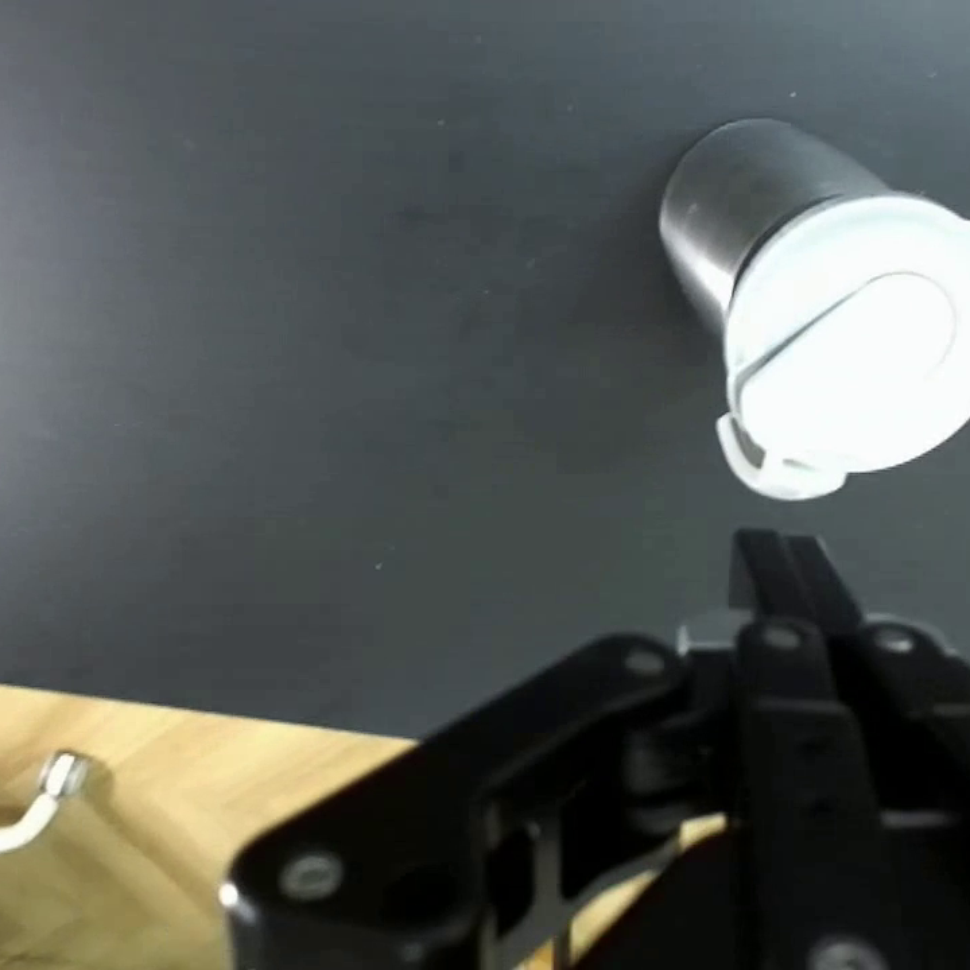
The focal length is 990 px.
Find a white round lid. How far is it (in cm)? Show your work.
Position in the image: (877, 298)
Endpoints: (791, 463), (939, 207)
Span in pixels = sqrt((939 - 791)^2 + (463 - 207)^2) = 296 px
True span ≈ 8.7 cm
Distance = focal length * true span / span in pixels = 990 * 8.7 / 296 = 29.1 cm
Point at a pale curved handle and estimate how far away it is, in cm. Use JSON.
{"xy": [782, 480], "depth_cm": 34.8}
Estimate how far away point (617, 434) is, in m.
0.572
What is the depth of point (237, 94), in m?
0.487
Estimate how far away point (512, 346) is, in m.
0.547
